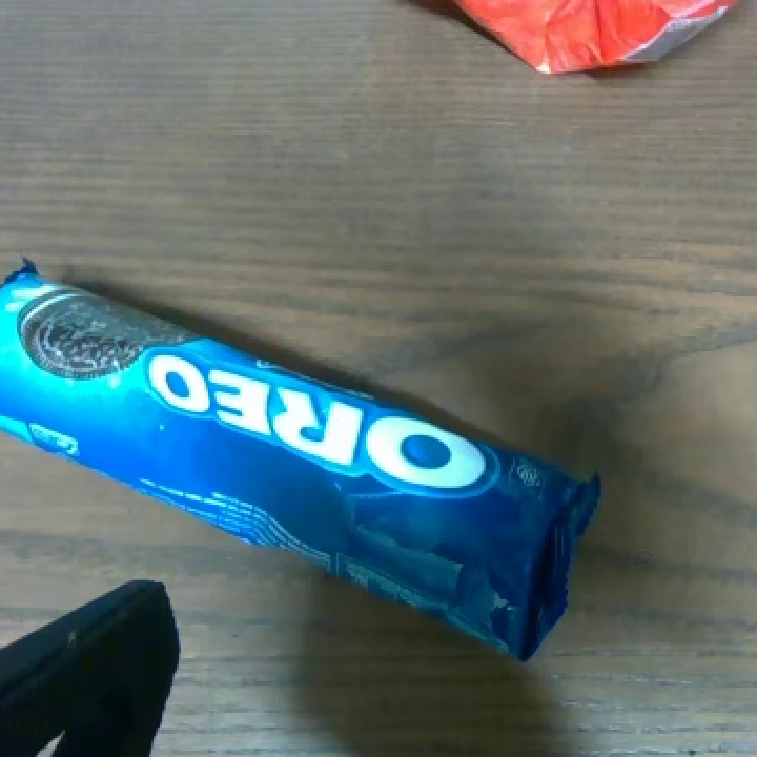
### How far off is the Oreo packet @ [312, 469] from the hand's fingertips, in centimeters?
around 7.8 centimeters

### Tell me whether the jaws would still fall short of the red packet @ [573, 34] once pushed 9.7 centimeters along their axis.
yes

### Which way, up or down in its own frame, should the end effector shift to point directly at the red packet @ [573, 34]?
up

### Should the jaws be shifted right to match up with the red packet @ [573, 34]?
yes

